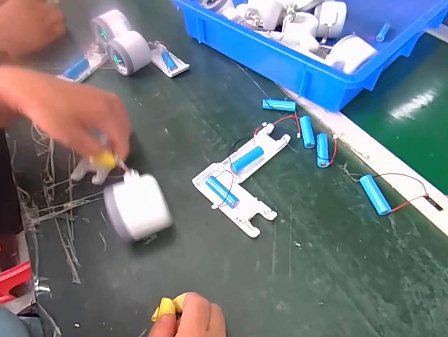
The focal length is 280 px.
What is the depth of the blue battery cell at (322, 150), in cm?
38.3
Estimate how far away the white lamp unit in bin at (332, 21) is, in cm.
50.3
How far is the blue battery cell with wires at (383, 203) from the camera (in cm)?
34.4
